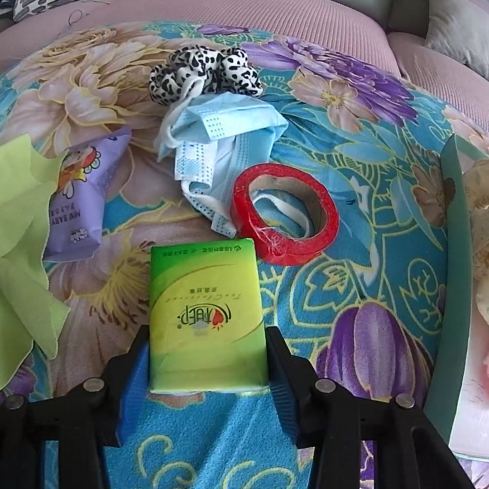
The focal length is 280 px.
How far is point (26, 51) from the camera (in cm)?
49.0
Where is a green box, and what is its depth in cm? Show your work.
Pixel: (207, 327)
Opposite edges: (150, 321), (261, 313)
Span in pixels = sqrt((261 - 150)^2 + (321 - 313)^2) = 111 px
True span ≈ 4.4 cm
Depth = focal length * true span / span in pixels = 280 * 4.4 / 111 = 11.1 cm
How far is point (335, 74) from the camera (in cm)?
22.0
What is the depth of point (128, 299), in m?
0.133
